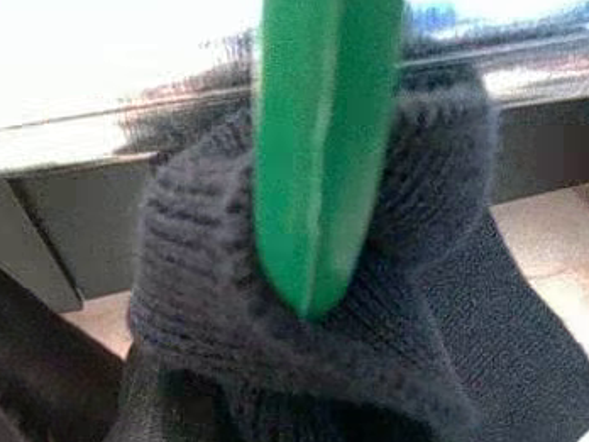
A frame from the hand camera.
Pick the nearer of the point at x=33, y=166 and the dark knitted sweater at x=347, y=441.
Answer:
Going with the dark knitted sweater at x=347, y=441.
